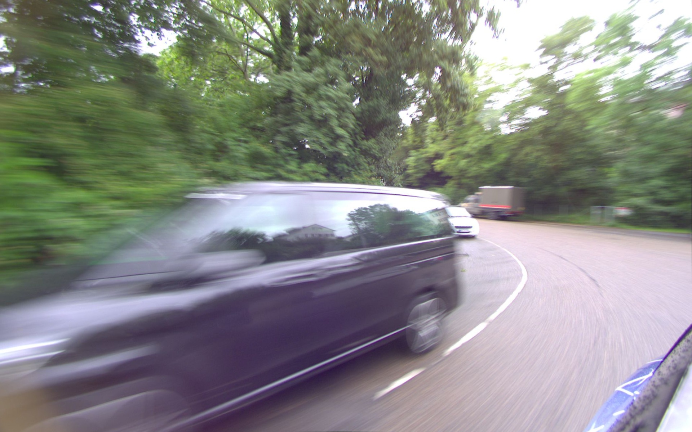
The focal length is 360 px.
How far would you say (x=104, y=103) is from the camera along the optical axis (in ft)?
18.2

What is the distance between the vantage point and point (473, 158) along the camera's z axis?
36.5 meters

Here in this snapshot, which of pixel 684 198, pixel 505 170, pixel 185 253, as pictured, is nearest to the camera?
pixel 185 253

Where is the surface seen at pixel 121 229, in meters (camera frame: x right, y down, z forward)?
(-2.09, 0.16, 3.40)

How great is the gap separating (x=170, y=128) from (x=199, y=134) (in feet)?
8.43

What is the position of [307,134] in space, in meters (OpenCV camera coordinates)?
(-1.08, -2.36, 11.25)

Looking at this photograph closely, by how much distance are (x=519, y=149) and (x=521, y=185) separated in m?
4.32

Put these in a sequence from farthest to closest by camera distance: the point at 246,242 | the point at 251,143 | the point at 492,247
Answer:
the point at 492,247
the point at 251,143
the point at 246,242

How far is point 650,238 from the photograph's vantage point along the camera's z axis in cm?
1763

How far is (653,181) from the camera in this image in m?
29.0

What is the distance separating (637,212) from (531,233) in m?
15.6

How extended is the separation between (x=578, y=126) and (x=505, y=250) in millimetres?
22798

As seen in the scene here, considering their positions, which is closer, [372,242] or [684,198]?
[372,242]

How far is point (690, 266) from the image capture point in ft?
31.1

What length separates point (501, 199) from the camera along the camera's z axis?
32889 millimetres

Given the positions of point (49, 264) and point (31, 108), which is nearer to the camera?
point (49, 264)

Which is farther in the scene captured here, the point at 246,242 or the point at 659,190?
the point at 659,190

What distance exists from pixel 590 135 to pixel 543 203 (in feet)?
24.2

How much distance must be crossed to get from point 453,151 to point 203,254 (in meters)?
37.3

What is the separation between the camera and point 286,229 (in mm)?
3179

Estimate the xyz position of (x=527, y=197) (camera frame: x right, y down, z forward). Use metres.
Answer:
(19.01, -1.38, 36.65)

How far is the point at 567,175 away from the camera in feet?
112

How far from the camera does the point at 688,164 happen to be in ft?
95.6
